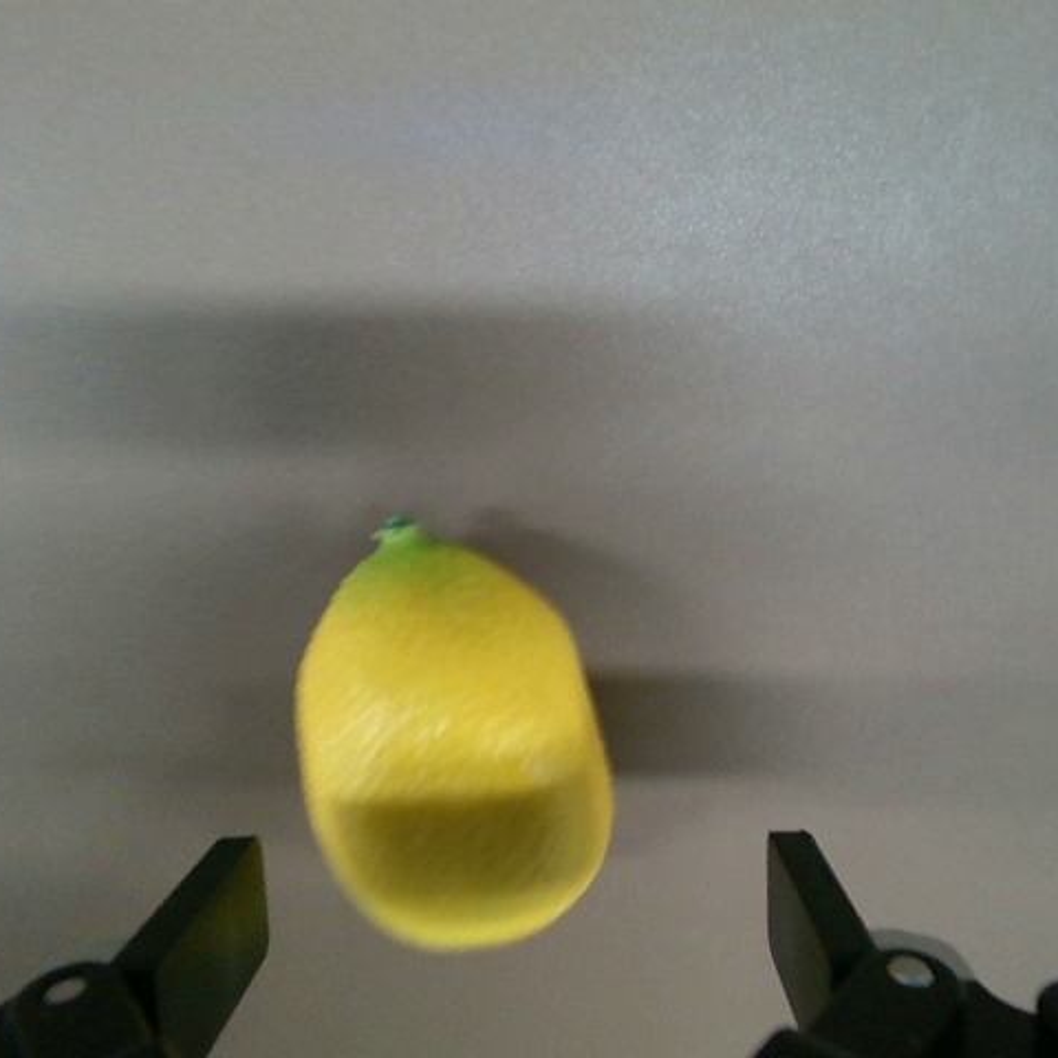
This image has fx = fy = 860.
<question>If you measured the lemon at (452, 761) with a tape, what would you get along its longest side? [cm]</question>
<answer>Estimated 8.9 cm.</answer>
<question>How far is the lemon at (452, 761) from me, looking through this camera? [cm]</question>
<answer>About 15.4 cm.</answer>
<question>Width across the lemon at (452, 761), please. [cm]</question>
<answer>I'd say 5.8 cm.</answer>
